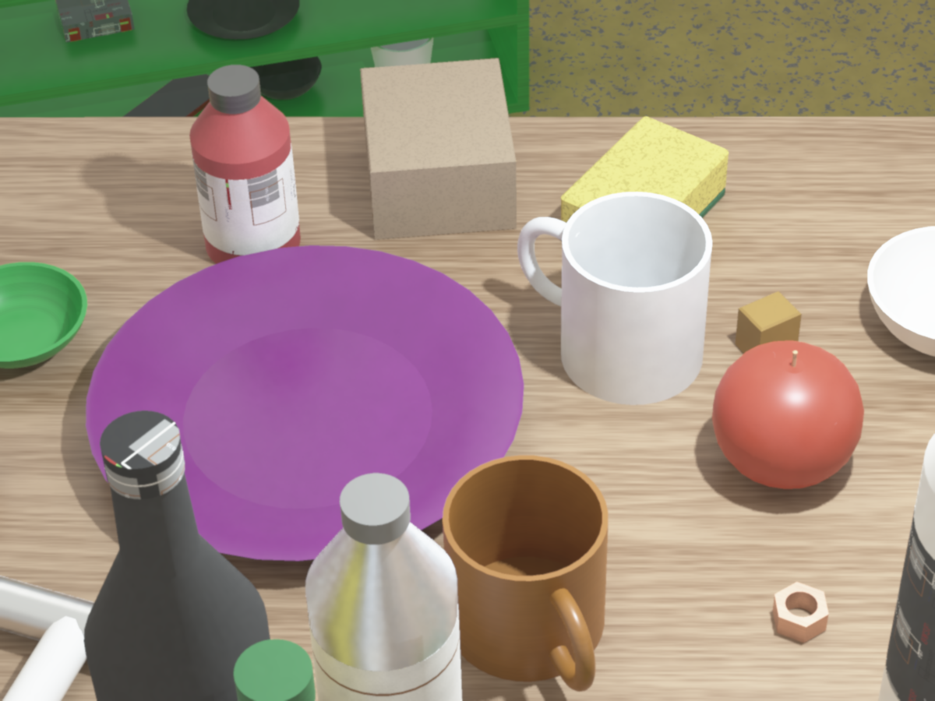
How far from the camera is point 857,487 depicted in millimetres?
1181

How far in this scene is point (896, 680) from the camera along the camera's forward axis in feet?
3.368

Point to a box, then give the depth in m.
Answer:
[439, 149], 1.310 m

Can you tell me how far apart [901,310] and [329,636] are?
476 mm

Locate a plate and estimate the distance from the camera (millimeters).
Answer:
[313,389], 1238 millimeters

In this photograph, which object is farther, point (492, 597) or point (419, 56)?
point (419, 56)

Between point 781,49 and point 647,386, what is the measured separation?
1709 mm

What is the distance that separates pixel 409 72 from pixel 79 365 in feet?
0.940

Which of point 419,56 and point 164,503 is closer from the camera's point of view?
point 164,503

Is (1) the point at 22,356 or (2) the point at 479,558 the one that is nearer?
(2) the point at 479,558

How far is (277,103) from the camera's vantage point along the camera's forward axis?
276.2 cm

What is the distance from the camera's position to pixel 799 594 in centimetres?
111.5

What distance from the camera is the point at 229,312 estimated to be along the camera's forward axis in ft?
4.183

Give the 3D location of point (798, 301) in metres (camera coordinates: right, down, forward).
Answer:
(0.199, -0.030, 1.288)

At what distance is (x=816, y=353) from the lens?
115.3 cm

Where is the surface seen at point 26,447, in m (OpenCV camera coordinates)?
(-0.250, 0.055, 1.216)

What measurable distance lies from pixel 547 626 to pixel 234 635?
0.239 meters

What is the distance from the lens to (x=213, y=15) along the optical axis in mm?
2660

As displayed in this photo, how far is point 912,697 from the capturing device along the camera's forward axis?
3.338ft
